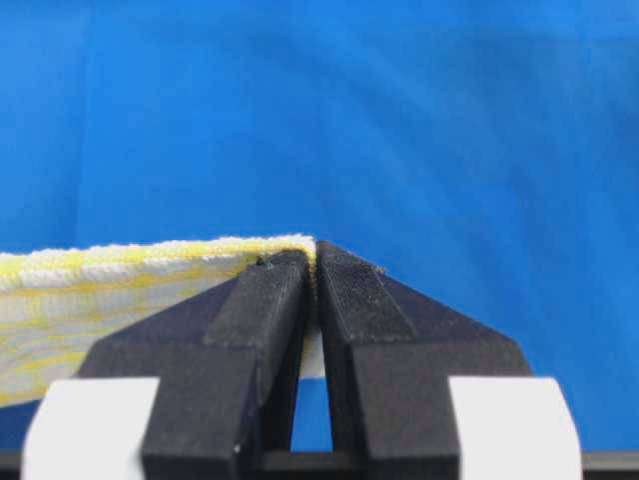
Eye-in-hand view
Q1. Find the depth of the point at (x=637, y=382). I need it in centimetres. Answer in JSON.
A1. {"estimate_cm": 24.3}

